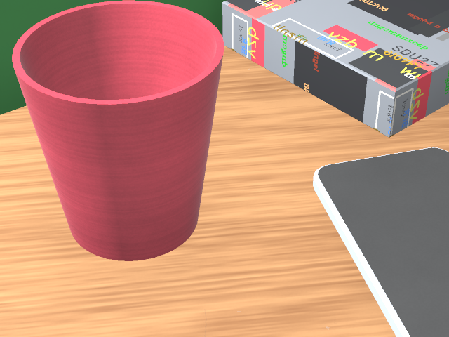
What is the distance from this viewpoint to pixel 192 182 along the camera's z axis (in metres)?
0.36

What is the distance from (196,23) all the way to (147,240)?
0.306ft

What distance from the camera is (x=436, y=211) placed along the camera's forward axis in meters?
0.39

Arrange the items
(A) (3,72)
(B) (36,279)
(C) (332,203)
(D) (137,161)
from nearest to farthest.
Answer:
1. (D) (137,161)
2. (B) (36,279)
3. (C) (332,203)
4. (A) (3,72)

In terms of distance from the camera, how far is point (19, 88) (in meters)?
0.47

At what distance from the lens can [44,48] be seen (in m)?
0.37

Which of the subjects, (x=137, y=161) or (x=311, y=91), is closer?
(x=137, y=161)

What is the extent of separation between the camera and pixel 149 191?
1.149ft

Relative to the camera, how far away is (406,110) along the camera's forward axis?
44.9cm

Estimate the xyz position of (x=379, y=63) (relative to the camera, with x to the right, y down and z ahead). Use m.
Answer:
(0.080, -0.054, 0.454)

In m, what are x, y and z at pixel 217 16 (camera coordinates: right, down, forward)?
(-0.004, -0.091, 0.529)

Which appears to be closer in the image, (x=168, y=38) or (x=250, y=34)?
(x=168, y=38)

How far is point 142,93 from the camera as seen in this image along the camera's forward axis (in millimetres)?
399

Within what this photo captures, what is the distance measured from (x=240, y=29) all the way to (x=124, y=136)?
0.20m

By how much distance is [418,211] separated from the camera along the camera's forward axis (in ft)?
1.28

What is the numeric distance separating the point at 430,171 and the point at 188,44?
13.0 centimetres

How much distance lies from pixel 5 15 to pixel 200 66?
12.7 centimetres
